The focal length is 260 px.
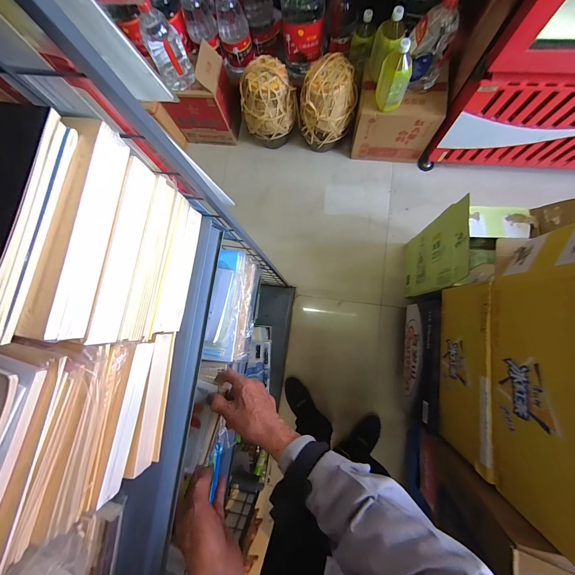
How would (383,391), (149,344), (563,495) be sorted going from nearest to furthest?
(149,344) < (563,495) < (383,391)

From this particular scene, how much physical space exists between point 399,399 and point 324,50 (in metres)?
1.39

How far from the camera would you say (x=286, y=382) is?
1.09m

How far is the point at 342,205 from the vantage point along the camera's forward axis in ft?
3.77

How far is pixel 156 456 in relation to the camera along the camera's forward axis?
11.56 inches

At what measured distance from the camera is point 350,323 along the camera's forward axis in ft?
3.60

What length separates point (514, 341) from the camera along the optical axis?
1.495 feet

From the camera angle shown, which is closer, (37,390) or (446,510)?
(37,390)

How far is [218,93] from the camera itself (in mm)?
1002

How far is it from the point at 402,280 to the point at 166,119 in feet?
3.93

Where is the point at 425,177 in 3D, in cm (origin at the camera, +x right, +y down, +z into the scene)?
(61.0, -48.5, 113.4)

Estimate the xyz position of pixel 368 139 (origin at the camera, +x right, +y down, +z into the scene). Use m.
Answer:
(0.331, -0.601, 1.046)

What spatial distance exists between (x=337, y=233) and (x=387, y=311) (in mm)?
394

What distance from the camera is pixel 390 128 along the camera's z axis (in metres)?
0.97

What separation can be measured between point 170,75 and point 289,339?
1123 mm

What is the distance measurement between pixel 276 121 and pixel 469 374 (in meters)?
1.06

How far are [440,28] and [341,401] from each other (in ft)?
4.26

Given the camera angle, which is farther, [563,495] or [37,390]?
[563,495]

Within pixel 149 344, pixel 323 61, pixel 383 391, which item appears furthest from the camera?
pixel 383 391

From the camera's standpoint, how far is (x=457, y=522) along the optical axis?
559mm

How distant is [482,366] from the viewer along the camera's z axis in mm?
535

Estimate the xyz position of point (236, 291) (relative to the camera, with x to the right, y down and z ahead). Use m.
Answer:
(-0.097, 0.008, 0.487)

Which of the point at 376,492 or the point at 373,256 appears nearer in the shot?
the point at 376,492
